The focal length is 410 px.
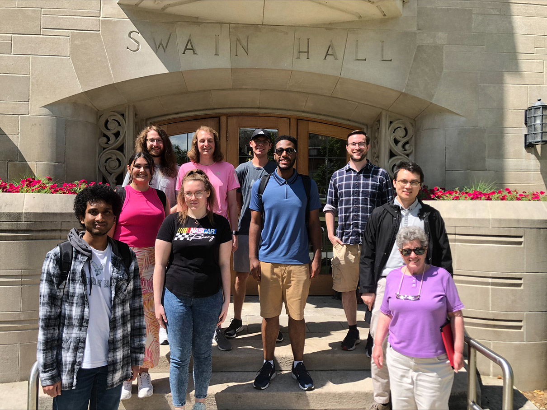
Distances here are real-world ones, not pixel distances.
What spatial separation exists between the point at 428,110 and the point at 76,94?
4.47 meters

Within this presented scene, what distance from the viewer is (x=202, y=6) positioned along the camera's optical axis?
4.76m

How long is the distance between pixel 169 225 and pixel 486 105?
14.6 ft

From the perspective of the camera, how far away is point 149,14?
16.2 ft

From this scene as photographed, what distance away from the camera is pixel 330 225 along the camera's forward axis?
363 centimetres

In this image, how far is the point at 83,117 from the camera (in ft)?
16.7

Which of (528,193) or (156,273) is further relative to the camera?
(528,193)

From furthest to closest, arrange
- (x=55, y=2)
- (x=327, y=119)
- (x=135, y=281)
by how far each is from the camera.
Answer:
(x=327, y=119)
(x=55, y=2)
(x=135, y=281)

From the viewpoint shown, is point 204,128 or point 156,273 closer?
point 156,273

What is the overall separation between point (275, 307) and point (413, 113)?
3631mm

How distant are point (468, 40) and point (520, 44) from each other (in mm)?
686

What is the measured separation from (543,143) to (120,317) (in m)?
5.28

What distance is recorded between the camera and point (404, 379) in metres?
2.50

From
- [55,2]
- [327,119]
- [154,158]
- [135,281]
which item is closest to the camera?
[135,281]

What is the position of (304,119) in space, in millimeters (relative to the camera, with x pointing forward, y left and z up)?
(5945, -460, 1253)

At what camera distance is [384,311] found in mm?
2605

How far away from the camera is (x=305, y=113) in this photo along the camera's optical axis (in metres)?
5.88

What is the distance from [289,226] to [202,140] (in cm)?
112

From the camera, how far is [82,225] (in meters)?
2.29

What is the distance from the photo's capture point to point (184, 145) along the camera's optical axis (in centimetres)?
587

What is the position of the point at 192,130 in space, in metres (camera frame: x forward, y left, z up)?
(5.90, 1.18, 1.08)

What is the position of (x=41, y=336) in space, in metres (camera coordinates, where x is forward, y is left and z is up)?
(2.04, 1.16, -0.66)
